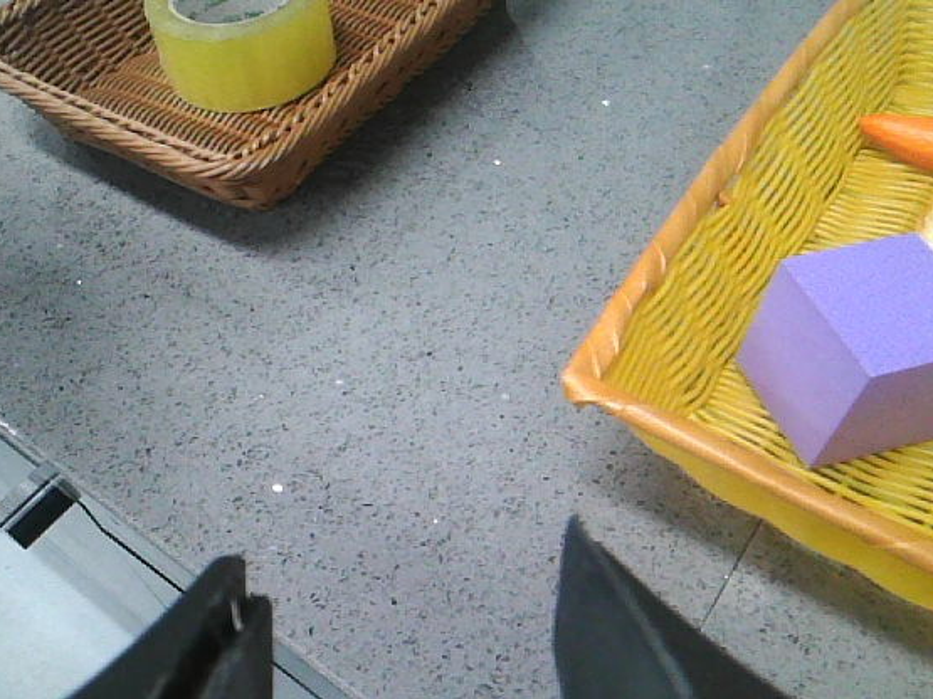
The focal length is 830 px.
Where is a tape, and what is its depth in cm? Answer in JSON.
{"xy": [241, 47], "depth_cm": 48.1}
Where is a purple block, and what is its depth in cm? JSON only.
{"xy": [851, 346], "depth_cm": 29.2}
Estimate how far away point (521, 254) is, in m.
0.44
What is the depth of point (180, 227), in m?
0.48
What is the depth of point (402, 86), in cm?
52.2
